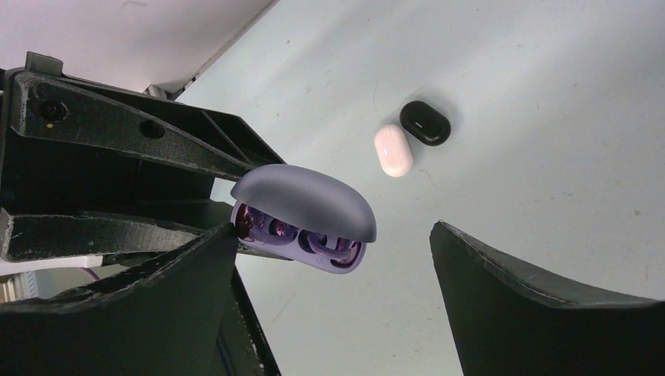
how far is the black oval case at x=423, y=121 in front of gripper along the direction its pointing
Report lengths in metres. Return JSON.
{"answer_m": 0.235}
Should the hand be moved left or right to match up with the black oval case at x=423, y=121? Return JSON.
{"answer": "right"}
